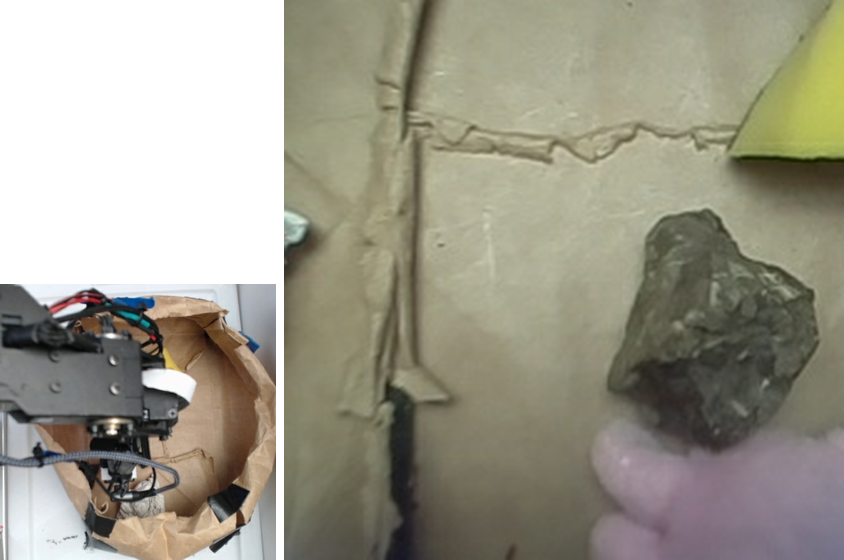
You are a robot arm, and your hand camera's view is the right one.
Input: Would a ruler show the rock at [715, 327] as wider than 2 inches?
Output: Nope
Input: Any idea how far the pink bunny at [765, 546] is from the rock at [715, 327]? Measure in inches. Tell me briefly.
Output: The pink bunny at [765, 546] and the rock at [715, 327] sit about 1.4 inches from each other.
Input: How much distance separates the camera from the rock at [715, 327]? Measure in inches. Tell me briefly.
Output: Relative to the camera, the rock at [715, 327] sits at a depth of 4.9 inches.
